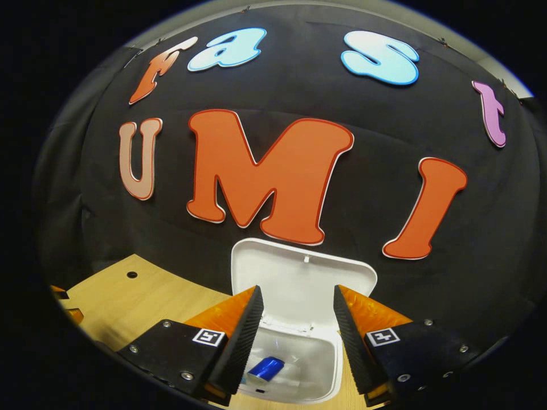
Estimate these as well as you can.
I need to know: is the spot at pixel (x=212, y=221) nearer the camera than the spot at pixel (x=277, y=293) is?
Nope
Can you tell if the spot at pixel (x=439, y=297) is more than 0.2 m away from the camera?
Yep
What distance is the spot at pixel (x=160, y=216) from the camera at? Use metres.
Approx. 0.468 m
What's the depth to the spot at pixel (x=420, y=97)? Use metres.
Approx. 0.204 m
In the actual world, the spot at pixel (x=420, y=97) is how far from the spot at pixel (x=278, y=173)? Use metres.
Approx. 0.337 m
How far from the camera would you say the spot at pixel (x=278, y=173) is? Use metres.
Approx. 0.321 m
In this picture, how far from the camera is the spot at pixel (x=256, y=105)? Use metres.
Approx. 0.291 m
